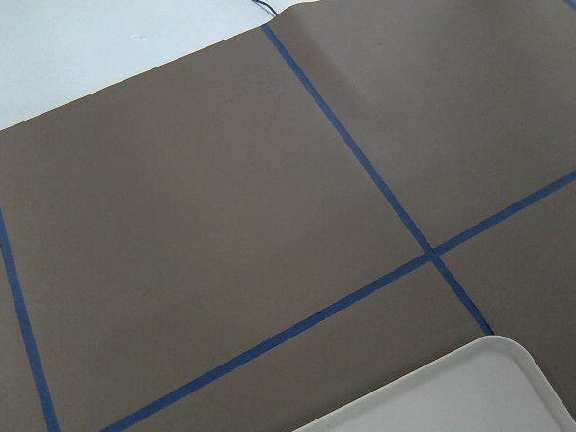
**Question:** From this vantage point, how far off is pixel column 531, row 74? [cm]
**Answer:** 57.1 centimetres

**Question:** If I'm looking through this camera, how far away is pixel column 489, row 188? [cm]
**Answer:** 50.0 centimetres

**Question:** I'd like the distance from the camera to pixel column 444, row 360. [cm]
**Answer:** 41.5 centimetres

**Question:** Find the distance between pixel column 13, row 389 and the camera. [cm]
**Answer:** 42.8 centimetres

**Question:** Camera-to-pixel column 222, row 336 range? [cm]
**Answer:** 44.1 centimetres

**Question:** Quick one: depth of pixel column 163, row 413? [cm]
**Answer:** 41.2 centimetres

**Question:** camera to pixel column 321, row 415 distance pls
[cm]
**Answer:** 40.4 centimetres

